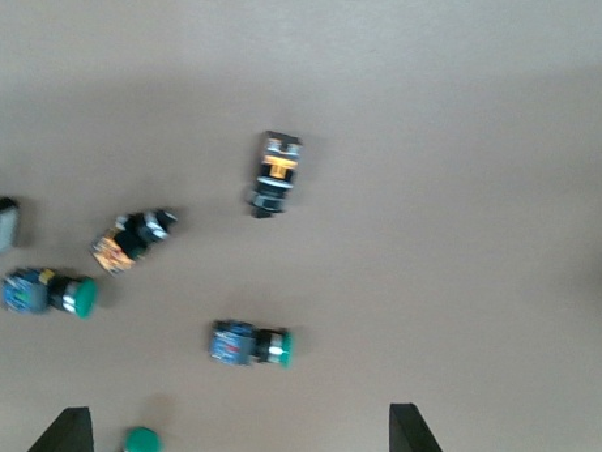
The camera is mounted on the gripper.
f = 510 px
**Question:** Which one is closer to the lens, point (141,129) or point (265,319), in this image?
**Answer:** Point (141,129)

**Question:** Where along the depth axis is point (456,311), counting from the camera?
**Answer:** Roughly 0.531 metres

**Question:** I want to know how far point (553,127) is from the camera.
**Answer:** Roughly 0.478 metres

**Question:** Quick check: how far is point (456,311) from point (265,319)?
**Answer:** Roughly 0.198 metres

**Question:** From where this photo was taken, how far away is point (221,306)?
**Answer:** Roughly 0.503 metres

**Question:** Has point (47,271) got more than 0.24 metres of space between it and the camera?
**Answer:** Yes

**Question:** i need the depth for point (370,69)
**Answer:** Roughly 0.444 metres

**Question:** What's the as-the-crow-flies distance from point (553,127) to point (47,271)?
**Answer:** Roughly 0.491 metres

